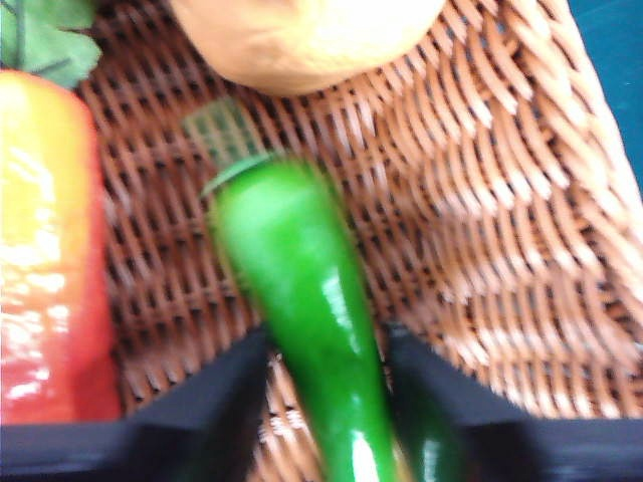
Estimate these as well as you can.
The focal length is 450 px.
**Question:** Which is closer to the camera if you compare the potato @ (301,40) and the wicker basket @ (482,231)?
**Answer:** The potato

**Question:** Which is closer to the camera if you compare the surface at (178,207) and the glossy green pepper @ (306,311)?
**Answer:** The glossy green pepper @ (306,311)

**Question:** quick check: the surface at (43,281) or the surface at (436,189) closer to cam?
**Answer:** The surface at (43,281)

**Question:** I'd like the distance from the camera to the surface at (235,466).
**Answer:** About 103 mm

